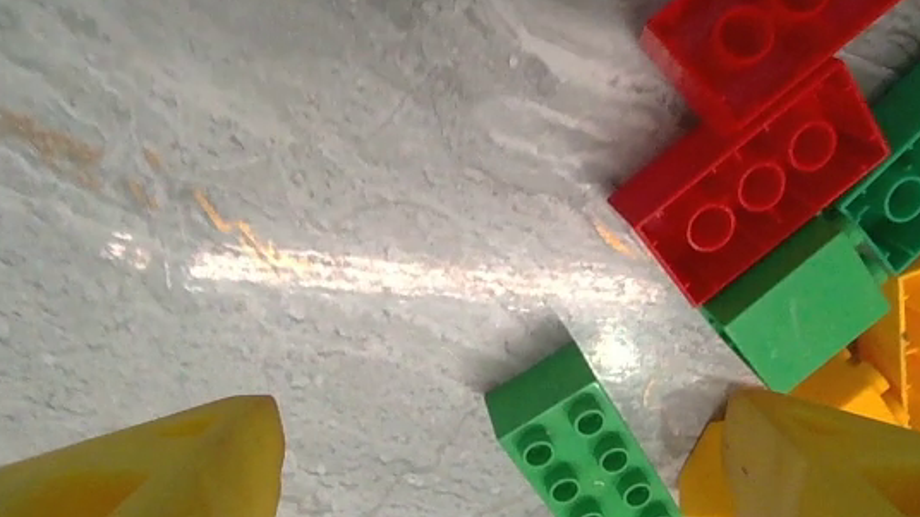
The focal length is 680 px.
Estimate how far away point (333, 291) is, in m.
0.177
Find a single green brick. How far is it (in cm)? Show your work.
Position in the image: (584, 454)
Edges: (536, 490), (628, 430)
Size in pixels = sqrt((628 - 536)^2 + (490 - 430)^2) = 110 px
Physical size ≈ 3.1 cm
Distance = focal length * physical size / size in pixels = 680 * 3.1 / 110 = 19.2 cm
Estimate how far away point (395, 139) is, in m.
0.167
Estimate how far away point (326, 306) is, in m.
0.178
